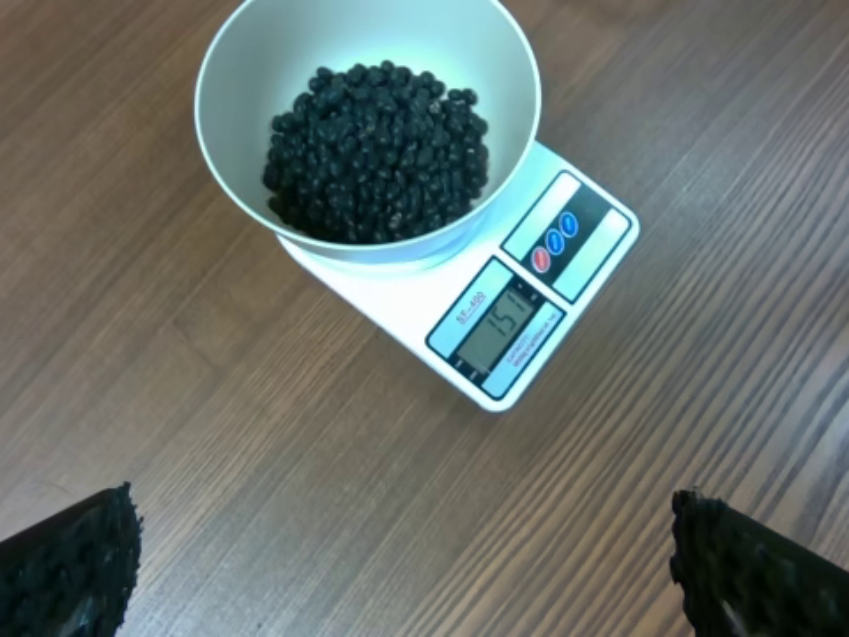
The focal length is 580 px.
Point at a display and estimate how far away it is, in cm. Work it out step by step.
Pixel: (504, 321)
Opposite edges: (471, 364), (521, 297)
Span in pixels = √((521 − 471)² + (364 − 297)²) = 84 px
Physical span ≈ 4.9 cm
Depth = focal length × physical span ÷ span in pixels = 580 × 4.9 ÷ 84 = 33.8 cm
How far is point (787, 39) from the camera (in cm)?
40.4
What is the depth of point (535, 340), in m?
0.332
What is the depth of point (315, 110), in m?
0.336
